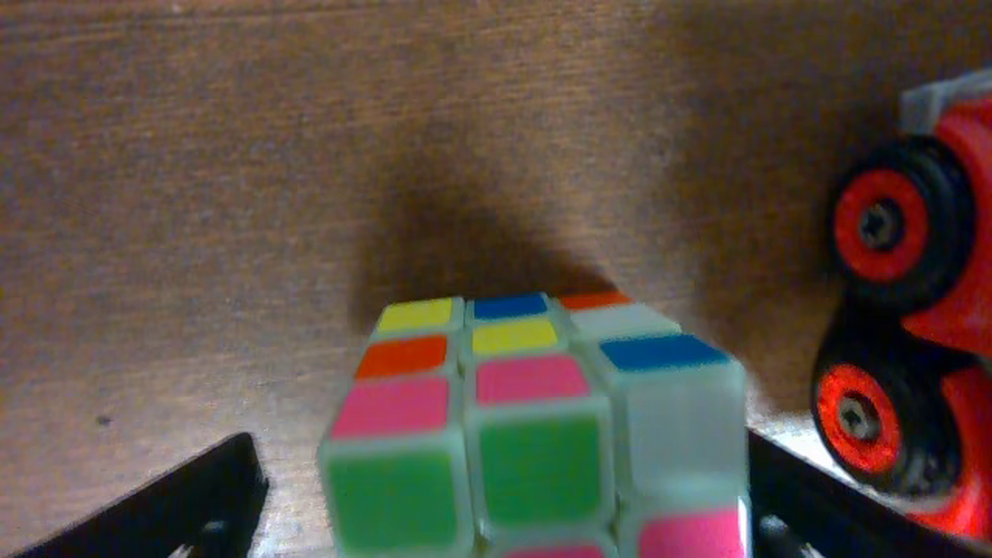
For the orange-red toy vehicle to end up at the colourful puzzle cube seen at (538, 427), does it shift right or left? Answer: Left
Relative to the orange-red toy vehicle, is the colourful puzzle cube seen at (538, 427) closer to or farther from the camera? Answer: Closer
